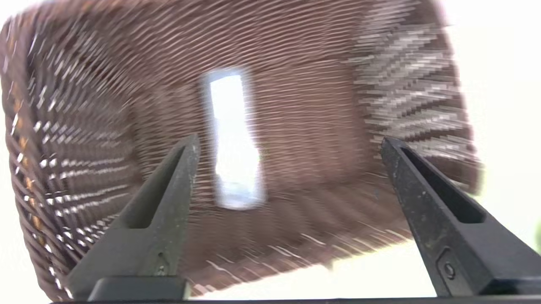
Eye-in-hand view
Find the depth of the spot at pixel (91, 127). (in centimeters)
around 22.0 cm
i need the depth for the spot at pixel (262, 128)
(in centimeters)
around 27.4 cm
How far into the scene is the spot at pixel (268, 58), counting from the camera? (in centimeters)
around 26.9 cm
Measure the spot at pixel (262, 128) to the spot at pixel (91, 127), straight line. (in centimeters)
around 14.8 cm
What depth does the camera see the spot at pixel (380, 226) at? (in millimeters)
around 189 mm
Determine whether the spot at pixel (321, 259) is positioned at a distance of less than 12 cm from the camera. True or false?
false
